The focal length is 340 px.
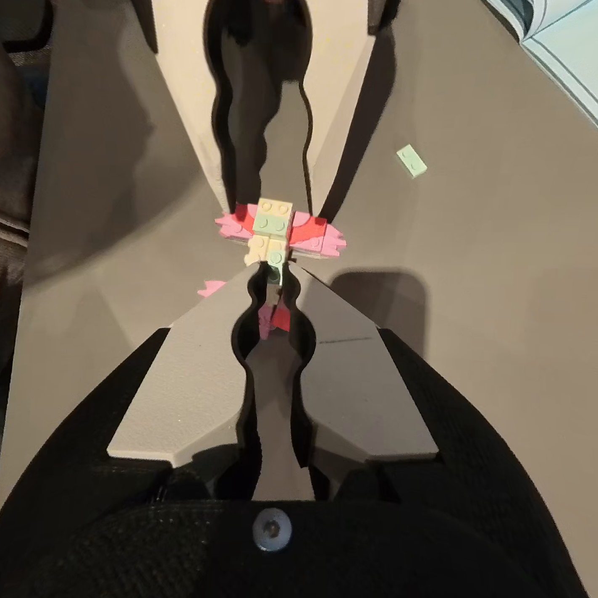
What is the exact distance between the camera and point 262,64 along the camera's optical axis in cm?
19.5

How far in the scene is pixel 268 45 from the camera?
7.73 inches

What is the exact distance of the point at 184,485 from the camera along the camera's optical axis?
58 mm

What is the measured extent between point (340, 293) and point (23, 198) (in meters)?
0.202

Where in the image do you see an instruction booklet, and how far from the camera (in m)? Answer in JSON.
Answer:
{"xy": [593, 1], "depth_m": 0.182}

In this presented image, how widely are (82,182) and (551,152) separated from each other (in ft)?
0.844

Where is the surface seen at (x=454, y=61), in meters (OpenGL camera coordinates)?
(0.082, 0.127, -0.186)

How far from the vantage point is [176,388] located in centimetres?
7.6

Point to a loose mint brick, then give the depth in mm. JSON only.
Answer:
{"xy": [412, 161], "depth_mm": 180}

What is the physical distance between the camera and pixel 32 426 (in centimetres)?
18.1

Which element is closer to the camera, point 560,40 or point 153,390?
point 153,390

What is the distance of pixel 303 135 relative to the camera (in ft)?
0.617

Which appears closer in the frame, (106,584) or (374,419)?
(106,584)

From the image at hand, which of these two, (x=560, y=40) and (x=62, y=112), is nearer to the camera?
(x=560, y=40)

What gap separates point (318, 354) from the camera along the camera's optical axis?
0.088m

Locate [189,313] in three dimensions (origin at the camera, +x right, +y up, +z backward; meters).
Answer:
(-0.033, -0.004, -0.100)

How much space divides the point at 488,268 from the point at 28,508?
0.616 ft

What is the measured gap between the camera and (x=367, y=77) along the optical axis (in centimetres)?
18.9
